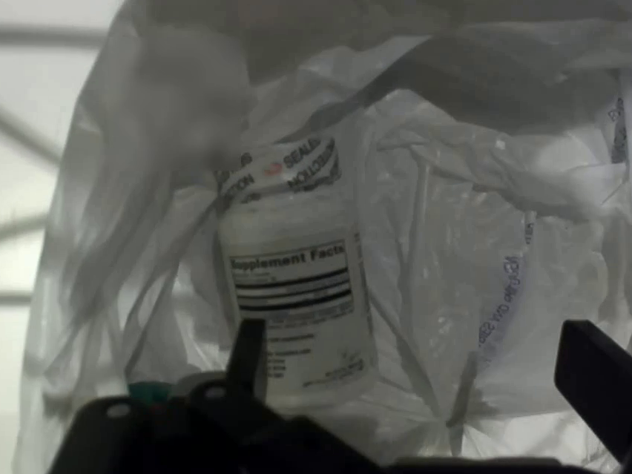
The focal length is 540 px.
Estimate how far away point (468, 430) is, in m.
0.226
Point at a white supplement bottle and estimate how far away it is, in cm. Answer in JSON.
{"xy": [291, 244], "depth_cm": 16.0}
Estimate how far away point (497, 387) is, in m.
0.224
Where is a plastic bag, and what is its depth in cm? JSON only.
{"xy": [485, 107], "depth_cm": 20.7}
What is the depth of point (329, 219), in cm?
16.2
